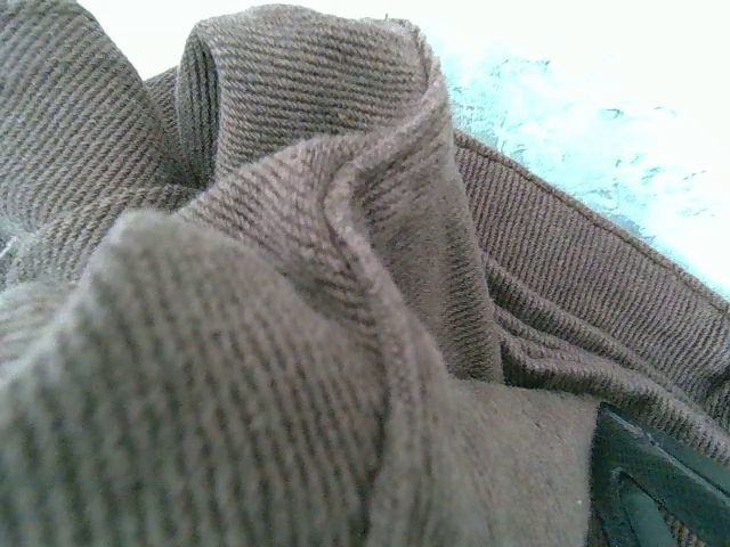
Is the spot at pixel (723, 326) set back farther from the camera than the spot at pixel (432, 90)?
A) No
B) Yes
B) Yes
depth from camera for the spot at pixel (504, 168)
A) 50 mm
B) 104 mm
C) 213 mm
B) 104 mm
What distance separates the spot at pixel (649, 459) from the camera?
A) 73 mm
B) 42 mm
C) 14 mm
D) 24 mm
A) 73 mm
